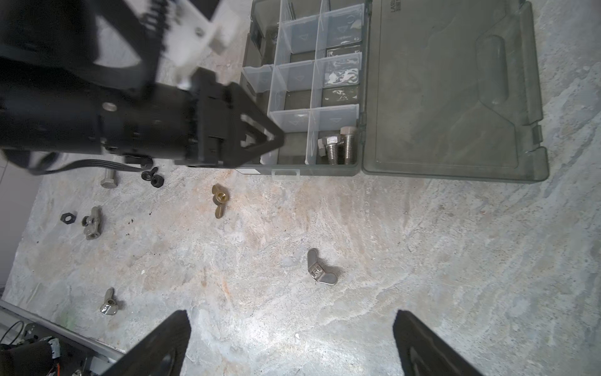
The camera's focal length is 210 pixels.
If this photo were printed on thin paper and viewed through the back against a light, would the open lid appear to the right or left of the silver wing nut at (321, 271)?
A: right
B: left
B
If I slice the image with a vertical cut through the gripper, which piece, left or right, would contain the silver wing nut at (321, 271)?
A: left
B: right
B
Which side border of the image, right or left, has more space between it and the open lid?
A: right
B: left
B
